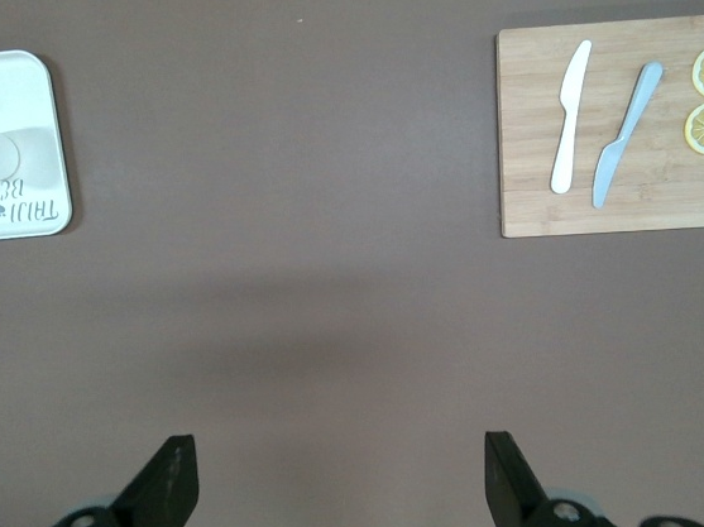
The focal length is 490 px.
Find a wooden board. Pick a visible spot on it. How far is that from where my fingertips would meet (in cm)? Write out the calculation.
Where the fingertips would meet: at (341, 441), depth: about 16.4 cm
Wooden board: at (666, 186), depth: about 57.3 cm
Forward = object depth - fingertip depth = 57.3 - 16.4 = 40.9 cm
Right of the fingertips: about 35.7 cm
Down from the fingertips: about -15.1 cm
Straight-line distance = sqrt(forward^2 + right^2 + down^2) = sqrt(40.9^2 + 35.7^2 + (-15.1)^2) = 56.3 cm
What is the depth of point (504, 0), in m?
0.562
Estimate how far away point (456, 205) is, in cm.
59.2
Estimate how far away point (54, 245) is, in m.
0.615
